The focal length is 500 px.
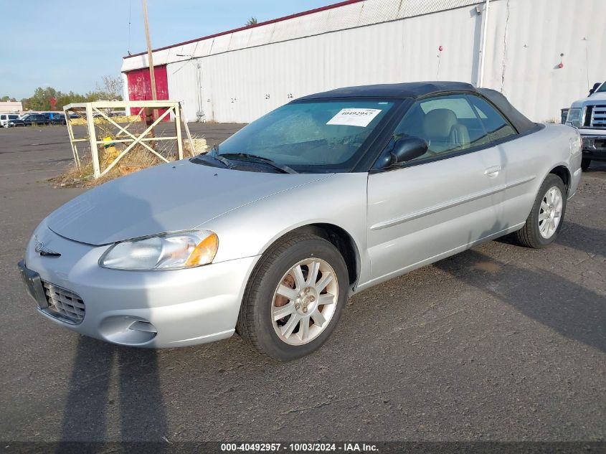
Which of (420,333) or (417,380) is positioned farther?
(420,333)

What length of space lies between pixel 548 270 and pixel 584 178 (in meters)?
5.46

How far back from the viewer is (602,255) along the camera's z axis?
174 inches

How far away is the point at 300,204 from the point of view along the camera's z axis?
2.75 m

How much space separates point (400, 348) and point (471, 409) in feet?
2.10

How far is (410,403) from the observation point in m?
2.39

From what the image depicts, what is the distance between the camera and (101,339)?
2.58m

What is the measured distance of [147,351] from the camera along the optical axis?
298 centimetres

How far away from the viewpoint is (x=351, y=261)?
3.09 meters

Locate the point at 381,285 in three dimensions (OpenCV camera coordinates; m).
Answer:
(0.61, 0.46, 3.89)

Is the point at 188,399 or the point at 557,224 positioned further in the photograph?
the point at 557,224

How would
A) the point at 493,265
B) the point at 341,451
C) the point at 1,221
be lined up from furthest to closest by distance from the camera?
the point at 1,221 → the point at 493,265 → the point at 341,451

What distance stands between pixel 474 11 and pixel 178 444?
1980cm

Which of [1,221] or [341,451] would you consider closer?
[341,451]

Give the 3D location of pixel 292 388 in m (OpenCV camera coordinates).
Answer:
(-0.05, 0.83, 2.56)

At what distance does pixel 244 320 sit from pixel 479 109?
107 inches

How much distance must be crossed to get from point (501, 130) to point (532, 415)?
2.54 m

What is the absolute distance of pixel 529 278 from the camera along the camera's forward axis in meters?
3.92

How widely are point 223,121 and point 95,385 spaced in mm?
33031

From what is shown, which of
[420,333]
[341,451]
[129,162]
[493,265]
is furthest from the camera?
[129,162]

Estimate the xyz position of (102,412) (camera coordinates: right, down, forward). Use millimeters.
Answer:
(-967, 895, 2404)

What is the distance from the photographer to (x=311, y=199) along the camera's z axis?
279 cm

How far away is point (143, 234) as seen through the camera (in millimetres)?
2535
